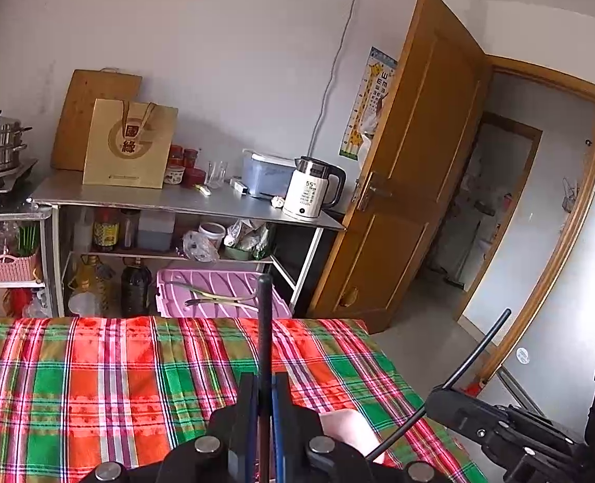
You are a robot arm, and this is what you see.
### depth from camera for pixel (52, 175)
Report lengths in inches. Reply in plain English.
Seen from the camera, pixel (52, 175) lies at a depth of 38.4in.

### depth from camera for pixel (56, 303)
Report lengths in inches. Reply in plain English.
Seen from the camera, pixel (56, 303) lies at a depth of 36.5in.

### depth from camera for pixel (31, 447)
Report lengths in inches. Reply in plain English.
Seen from the camera, pixel (31, 447) lies at a depth of 8.1in.

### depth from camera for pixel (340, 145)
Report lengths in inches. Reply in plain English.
Seen from the camera, pixel (340, 145) lies at a depth of 69.0in.

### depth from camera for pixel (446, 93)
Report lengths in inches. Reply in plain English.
Seen from the camera, pixel (446, 93) lies at a depth of 54.0in.

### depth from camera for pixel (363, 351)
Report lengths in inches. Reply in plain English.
Seen from the camera, pixel (363, 351) lies at a depth of 24.1in.

